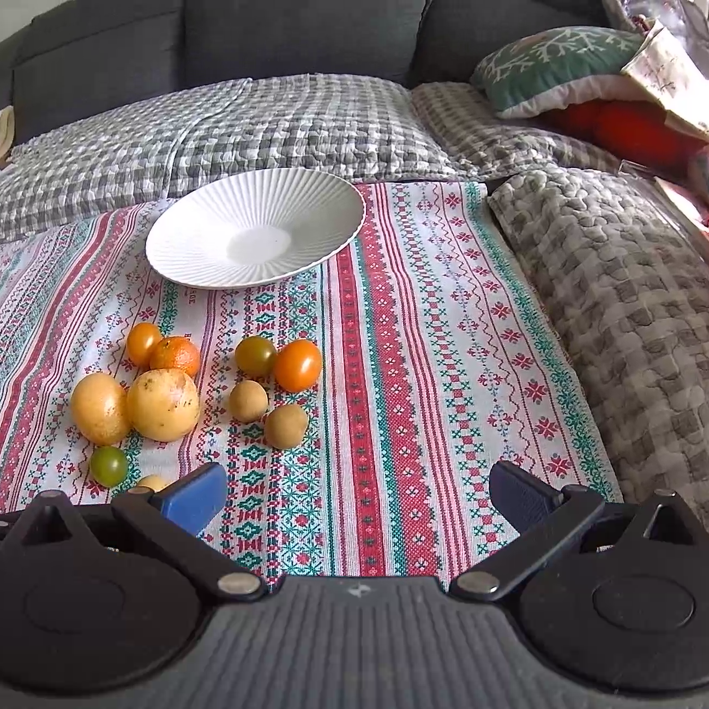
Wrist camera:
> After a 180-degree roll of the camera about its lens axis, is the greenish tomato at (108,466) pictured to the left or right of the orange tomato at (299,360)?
right
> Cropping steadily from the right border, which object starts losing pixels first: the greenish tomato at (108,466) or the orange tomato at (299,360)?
the orange tomato
